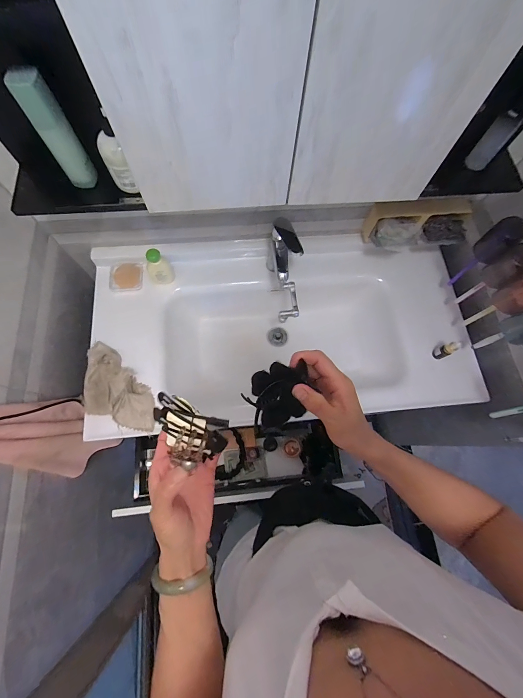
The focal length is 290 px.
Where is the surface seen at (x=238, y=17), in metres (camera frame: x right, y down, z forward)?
(-0.023, -0.336, 0.291)

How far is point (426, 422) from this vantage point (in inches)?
42.23

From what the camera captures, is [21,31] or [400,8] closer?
[400,8]

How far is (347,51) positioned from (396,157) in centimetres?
18.1

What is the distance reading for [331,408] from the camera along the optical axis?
29.6cm

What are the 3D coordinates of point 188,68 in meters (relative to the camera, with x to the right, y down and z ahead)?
(-0.083, -0.318, 0.325)

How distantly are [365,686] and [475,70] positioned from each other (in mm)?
626

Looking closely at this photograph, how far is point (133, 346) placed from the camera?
0.763m

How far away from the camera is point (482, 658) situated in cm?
19.8

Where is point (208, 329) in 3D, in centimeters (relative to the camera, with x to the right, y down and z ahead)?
(-16.1, -5.9, 87.1)

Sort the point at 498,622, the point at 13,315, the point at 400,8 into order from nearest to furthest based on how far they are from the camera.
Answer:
the point at 498,622 < the point at 400,8 < the point at 13,315

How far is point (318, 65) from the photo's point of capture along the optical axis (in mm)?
338

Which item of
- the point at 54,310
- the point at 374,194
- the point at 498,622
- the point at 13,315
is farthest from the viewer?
the point at 54,310

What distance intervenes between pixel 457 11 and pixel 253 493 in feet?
3.019

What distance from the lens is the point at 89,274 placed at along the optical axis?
0.866 metres

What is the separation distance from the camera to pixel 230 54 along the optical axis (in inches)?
12.54

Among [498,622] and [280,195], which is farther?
[280,195]

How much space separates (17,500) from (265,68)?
822 mm

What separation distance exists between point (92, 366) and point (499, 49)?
87.3 cm

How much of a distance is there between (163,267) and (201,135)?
0.408 meters

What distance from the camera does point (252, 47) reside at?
31.5 cm

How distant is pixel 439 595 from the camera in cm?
25.2

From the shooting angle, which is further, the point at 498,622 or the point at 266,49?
the point at 266,49
